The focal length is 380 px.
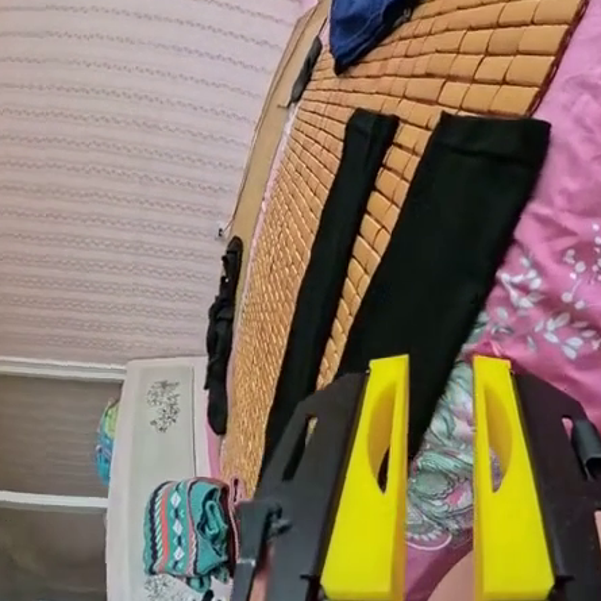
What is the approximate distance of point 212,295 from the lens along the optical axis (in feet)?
8.50

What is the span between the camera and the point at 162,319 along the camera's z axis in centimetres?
259.1

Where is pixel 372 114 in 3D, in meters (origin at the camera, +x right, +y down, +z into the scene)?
(0.071, -0.221, 0.423)

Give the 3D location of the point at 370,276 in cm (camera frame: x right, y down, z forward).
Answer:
(7.1, -2.6, 39.0)

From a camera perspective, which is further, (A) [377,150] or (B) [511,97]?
(A) [377,150]

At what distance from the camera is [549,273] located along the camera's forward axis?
18.5 centimetres

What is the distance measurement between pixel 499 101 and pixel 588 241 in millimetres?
132

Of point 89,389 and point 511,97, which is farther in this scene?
point 89,389

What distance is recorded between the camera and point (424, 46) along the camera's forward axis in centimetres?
36.0

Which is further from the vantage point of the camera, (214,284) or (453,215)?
(214,284)

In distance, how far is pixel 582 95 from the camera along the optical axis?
0.541 ft

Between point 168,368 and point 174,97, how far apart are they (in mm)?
1650

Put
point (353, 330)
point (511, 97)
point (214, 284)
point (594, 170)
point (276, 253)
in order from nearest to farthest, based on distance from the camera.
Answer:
1. point (594, 170)
2. point (511, 97)
3. point (353, 330)
4. point (276, 253)
5. point (214, 284)

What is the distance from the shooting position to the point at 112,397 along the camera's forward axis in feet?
8.57

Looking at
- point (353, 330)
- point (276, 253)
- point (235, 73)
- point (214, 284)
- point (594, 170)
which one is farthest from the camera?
point (214, 284)

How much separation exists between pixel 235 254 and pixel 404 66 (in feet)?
4.19

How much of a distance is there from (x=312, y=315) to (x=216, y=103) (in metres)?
1.94

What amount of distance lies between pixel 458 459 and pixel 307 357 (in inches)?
11.64

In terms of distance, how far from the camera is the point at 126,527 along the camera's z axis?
5.171 feet

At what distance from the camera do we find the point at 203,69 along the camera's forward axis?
1.92 metres

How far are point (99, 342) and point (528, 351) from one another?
9.316 feet

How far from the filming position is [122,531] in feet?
5.10

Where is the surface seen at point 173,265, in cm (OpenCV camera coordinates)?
(-81.2, -23.1, 243.9)
